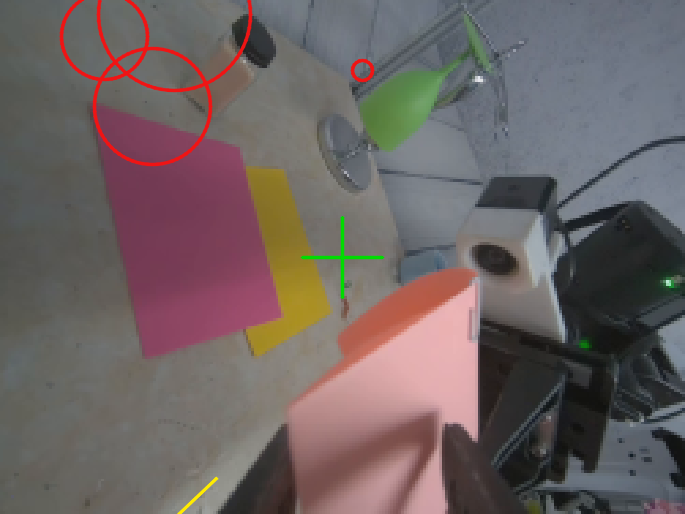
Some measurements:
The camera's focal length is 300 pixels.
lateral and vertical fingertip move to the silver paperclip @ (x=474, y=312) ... right: 3.6cm, then up: 3.0cm
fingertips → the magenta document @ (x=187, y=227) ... 27.4cm
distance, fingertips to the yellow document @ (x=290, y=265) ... 32.1cm
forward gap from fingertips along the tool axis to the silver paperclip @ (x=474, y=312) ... 1.8cm
